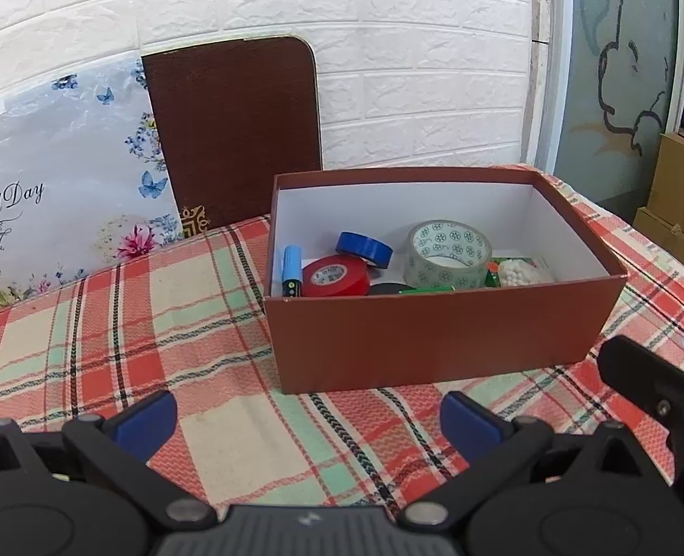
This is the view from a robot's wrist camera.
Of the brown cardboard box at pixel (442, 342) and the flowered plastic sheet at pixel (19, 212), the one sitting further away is the flowered plastic sheet.
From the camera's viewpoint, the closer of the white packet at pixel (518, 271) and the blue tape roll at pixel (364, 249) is the white packet.
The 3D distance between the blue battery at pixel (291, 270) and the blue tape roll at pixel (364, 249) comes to 7 cm.
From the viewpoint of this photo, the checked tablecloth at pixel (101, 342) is 34 cm away.
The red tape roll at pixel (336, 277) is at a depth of 37 cm.
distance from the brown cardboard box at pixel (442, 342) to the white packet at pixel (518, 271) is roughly 11 cm
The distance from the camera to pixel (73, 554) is 4 cm.
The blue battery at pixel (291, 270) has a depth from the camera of 36 cm.
